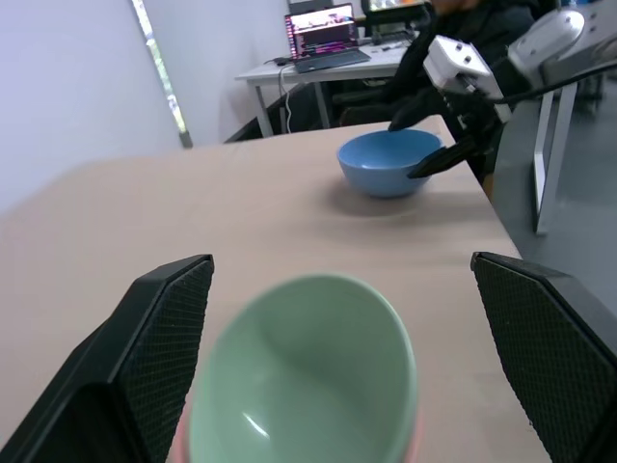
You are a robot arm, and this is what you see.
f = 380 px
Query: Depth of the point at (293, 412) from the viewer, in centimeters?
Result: ~24.0 cm
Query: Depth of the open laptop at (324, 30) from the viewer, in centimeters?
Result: ~135.3 cm
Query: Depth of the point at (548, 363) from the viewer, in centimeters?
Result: ~7.1 cm
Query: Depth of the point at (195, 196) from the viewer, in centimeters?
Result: ~57.7 cm
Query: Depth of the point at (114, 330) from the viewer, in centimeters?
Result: ~6.4 cm
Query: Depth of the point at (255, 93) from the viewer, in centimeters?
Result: ~146.8 cm
